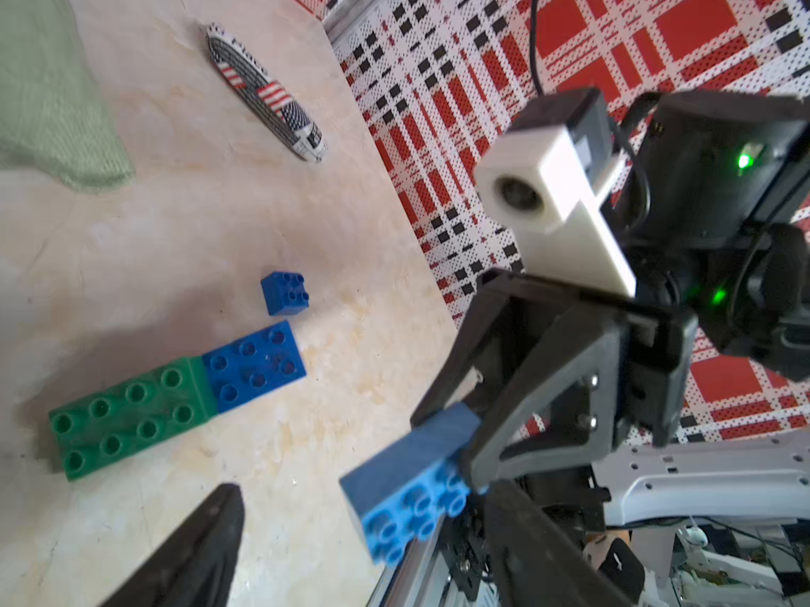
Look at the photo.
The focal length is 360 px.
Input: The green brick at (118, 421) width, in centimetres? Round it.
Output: roughly 3 cm
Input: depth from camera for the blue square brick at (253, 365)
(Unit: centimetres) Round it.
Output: roughly 19 cm
